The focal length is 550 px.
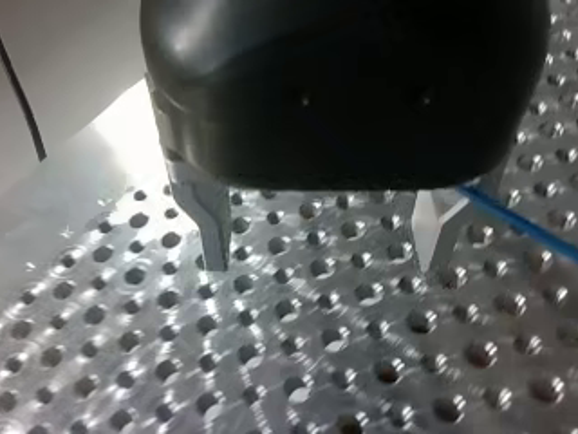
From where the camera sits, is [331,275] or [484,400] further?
[331,275]

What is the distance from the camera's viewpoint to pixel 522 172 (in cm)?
21.0

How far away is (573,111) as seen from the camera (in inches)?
8.88

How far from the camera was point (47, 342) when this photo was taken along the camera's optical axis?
19.8 cm

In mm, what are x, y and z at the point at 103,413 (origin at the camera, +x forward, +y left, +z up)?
(177, 60, -64)

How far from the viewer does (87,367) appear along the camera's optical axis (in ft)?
0.618

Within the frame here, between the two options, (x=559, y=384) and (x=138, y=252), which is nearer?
(x=559, y=384)

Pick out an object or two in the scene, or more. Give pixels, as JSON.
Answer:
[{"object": "blue cable", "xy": [555, 245]}]

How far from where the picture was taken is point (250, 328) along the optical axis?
18.8 centimetres

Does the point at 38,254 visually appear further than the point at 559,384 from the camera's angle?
Yes

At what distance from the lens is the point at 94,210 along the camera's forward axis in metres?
0.238

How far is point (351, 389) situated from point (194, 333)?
0.058 meters

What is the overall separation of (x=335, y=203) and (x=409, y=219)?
0.100ft

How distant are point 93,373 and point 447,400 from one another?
0.117 m

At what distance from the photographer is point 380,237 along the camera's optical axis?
20.2 centimetres

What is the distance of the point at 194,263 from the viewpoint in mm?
210

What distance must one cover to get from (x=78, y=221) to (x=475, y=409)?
0.173 meters

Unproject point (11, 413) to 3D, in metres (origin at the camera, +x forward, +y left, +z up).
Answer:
(0.182, 0.093, -0.066)
